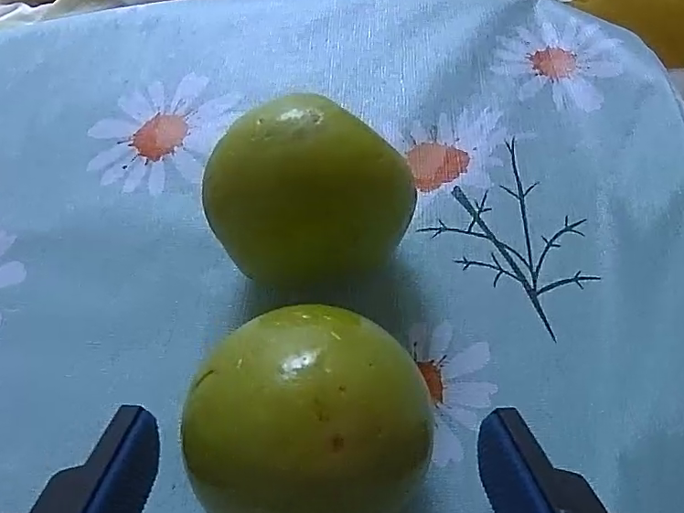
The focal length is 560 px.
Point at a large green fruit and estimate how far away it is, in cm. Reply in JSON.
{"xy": [304, 419], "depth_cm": 9.3}
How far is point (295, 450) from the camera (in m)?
0.09
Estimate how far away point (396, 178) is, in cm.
13.0
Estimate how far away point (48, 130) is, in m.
0.21
